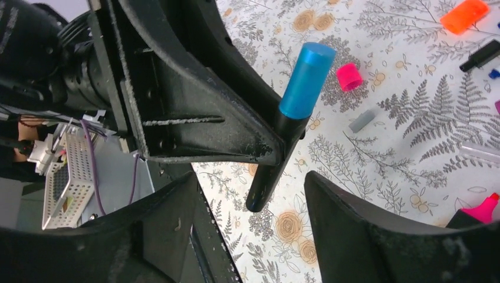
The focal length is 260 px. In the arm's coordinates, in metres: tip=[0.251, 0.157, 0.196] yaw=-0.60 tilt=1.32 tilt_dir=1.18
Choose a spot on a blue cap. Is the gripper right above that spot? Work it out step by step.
Blue cap: pixel (316, 56)
Spot straight below the gripper: (256, 177)
Gap right in the picture ≈ 0.059 m
Gap up in the picture ≈ 0.036 m
Picture right, in the arm's axes = (cos(yaw), sin(yaw)) = (cos(-0.60), sin(-0.60)) = (0.825, -0.565)
Picture up, in the arm's axes = (-sin(yaw), cos(yaw)) = (0.565, 0.825)
Move = gap right · picture right + gap up · picture up = 0.059 · (0.825, -0.565) + 0.036 · (0.565, 0.825) = (0.069, -0.004) m
Goal = tip + move = (0.251, 0.157) + (0.069, -0.004) = (0.320, 0.153) m
Length of the move = √(0.069² + (-0.004)²) = 0.069 m
Lined up (within 0.02 m)? 0.069 ≥ 0.02, so no
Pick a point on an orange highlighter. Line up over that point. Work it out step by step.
Orange highlighter: pixel (469, 12)
Spot straight below the gripper: (256, 177)
Gap right in the picture ≈ 0.142 m
Gap up in the picture ≈ 0.184 m
Picture right, in the arm's axes = (cos(yaw), sin(yaw)) = (cos(-0.60), sin(-0.60)) = (0.825, -0.565)
Picture up, in the arm's axes = (-sin(yaw), cos(yaw)) = (0.565, 0.825)
Move = gap right · picture right + gap up · picture up = 0.142 · (0.825, -0.565) + 0.184 · (0.565, 0.825) = (0.221, 0.072) m
Goal = tip + move = (0.251, 0.157) + (0.221, 0.072) = (0.472, 0.229) m
Length of the move = √(0.221² + 0.072²) = 0.232 m
Lined up to begin with (within 0.02 m)? 0.232 ≥ 0.02, so no
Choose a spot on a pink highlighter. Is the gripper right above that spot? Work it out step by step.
Pink highlighter: pixel (469, 217)
Spot straight below the gripper: (256, 177)
Gap right in the picture ≈ 0.092 m
Gap up in the picture ≈ -0.018 m
Picture right, in the arm's axes = (cos(yaw), sin(yaw)) = (cos(-0.60), sin(-0.60)) = (0.825, -0.565)
Picture up, in the arm's axes = (-sin(yaw), cos(yaw)) = (0.565, 0.825)
Move = gap right · picture right + gap up · picture up = 0.092 · (0.825, -0.565) + (-0.018) · (0.565, 0.825) = (0.066, -0.067) m
Goal = tip + move = (0.251, 0.157) + (0.066, -0.067) = (0.317, 0.090) m
Length of the move = √(0.066² + (-0.067)²) = 0.094 m
Lined up (within 0.02 m)? 0.094 ≥ 0.02, so no
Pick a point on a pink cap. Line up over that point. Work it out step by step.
Pink cap: pixel (349, 78)
Spot straight below the gripper: (256, 177)
Gap right in the picture ≈ 0.015 m
Gap up in the picture ≈ 0.159 m
Picture right, in the arm's axes = (cos(yaw), sin(yaw)) = (cos(-0.60), sin(-0.60)) = (0.825, -0.565)
Picture up, in the arm's axes = (-sin(yaw), cos(yaw)) = (0.565, 0.825)
Move = gap right · picture right + gap up · picture up = 0.015 · (0.825, -0.565) + 0.159 · (0.565, 0.825) = (0.102, 0.123) m
Goal = tip + move = (0.251, 0.157) + (0.102, 0.123) = (0.353, 0.280) m
Length of the move = √(0.102² + 0.123²) = 0.160 m
Lined up to begin with (within 0.02 m)? 0.160 ≥ 0.02, so no
